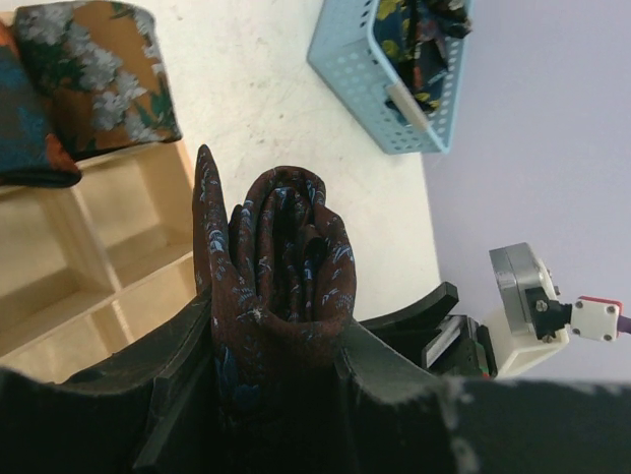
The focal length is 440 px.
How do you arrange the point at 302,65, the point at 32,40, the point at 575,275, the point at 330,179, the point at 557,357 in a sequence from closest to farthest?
the point at 32,40 → the point at 302,65 → the point at 330,179 → the point at 575,275 → the point at 557,357

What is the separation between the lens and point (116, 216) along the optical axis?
0.985ft

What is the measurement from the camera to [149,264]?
290 millimetres

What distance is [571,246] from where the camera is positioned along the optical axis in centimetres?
66.6

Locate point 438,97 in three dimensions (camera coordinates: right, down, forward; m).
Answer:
(0.163, -0.187, 0.601)

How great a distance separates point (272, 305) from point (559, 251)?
672 mm

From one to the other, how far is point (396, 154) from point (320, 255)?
0.49 meters

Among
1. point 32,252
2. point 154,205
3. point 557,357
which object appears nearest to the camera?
point 32,252

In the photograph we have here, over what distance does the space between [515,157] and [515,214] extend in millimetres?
87

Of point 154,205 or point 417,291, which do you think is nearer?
point 154,205

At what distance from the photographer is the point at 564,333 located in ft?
0.79

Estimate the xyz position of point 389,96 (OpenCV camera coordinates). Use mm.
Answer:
(79, -151, 481)

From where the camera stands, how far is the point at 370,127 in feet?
1.83

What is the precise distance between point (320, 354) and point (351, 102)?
0.47 meters

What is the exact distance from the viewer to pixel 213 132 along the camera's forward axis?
1.226 feet

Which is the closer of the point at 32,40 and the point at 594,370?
the point at 32,40

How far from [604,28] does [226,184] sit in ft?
1.74

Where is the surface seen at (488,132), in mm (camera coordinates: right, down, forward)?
(262, -159, 688)

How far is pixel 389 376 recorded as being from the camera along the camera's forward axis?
0.234ft

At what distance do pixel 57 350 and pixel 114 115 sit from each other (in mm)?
154

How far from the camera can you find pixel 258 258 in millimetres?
124

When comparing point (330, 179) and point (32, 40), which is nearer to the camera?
point (32, 40)

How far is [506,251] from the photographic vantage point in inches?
10.39
